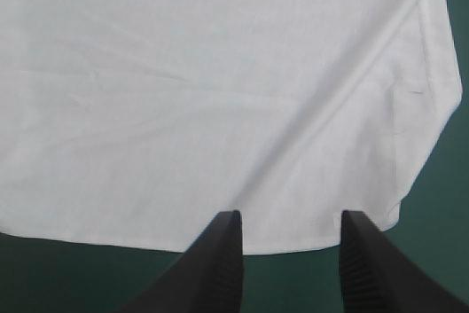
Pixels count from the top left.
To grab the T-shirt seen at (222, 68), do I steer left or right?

left

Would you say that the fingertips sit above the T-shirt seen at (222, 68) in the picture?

no

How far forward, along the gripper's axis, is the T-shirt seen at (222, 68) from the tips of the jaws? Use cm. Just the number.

25.6

